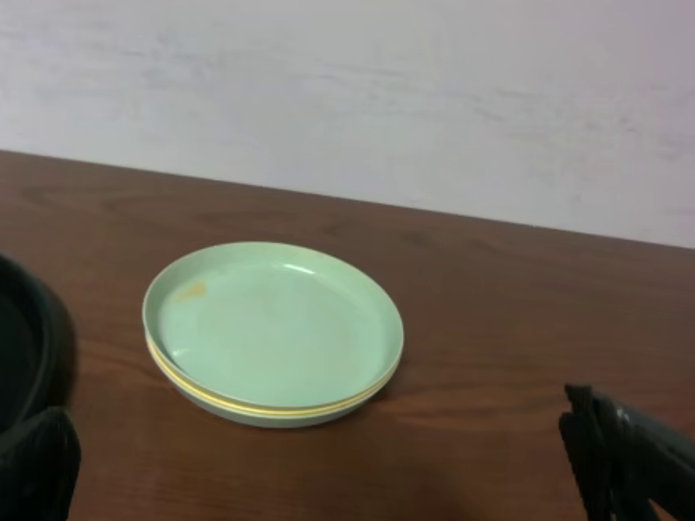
For the log: distance between point x=196, y=103 and point x=391, y=205? Measure in cm. Tell me briefly. Straight line: 26.4 centimeters.
Is the separation between point x=439, y=225 and the camera under 100 centimeters? Yes
Let me check the distance from point x=460, y=284 to point x=142, y=225. Measure in cm. Tell me briefly. About 31.8 centimeters, straight-line.
How much distance lies between point x=521, y=286 and point x=660, y=232, point to point? Measure in cm. Tell me briefly. Around 27.6 centimeters.
Could you estimate how far point x=460, y=284 is from the camera? Measure in cm. Tell me briefly. Roughly 48.5 centimeters from the viewpoint.
which one is more distant point x=521, y=286 or point x=660, y=232
Tell me briefly. Point x=660, y=232 is further away.
Of point x=142, y=225 and point x=196, y=103, which one is farther from the camera? Tell me briefly. Point x=196, y=103 lies farther out.
how far away is point x=391, y=205 from the camera in this shot
Measure in cm. Tell me briefly. Its depth is about 62.5 centimeters.
